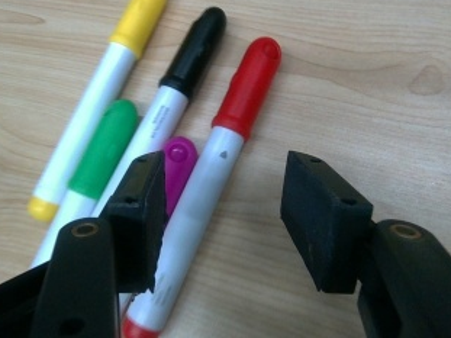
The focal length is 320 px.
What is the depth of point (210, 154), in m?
0.13
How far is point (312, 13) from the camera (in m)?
0.15
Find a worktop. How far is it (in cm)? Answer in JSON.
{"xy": [395, 55], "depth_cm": 13.5}
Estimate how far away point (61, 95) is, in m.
0.17
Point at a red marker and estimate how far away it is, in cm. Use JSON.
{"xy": [228, 135], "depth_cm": 12.7}
